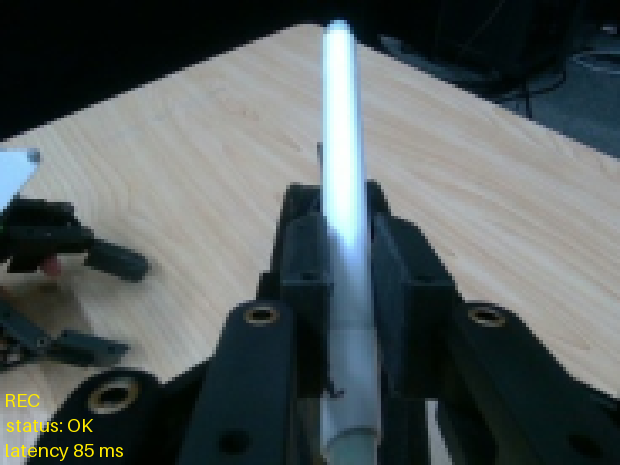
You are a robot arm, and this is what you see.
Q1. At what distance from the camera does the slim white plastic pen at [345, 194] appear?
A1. 10.8 centimetres

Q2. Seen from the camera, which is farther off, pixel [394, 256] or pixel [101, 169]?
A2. pixel [101, 169]

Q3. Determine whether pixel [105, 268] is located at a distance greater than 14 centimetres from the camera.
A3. yes

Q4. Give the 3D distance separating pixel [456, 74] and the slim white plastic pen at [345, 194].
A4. 167.4 centimetres

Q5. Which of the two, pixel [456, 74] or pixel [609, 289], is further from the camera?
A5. pixel [456, 74]

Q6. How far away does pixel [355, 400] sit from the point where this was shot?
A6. 8.5 centimetres

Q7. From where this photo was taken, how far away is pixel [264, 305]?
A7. 7.5 centimetres

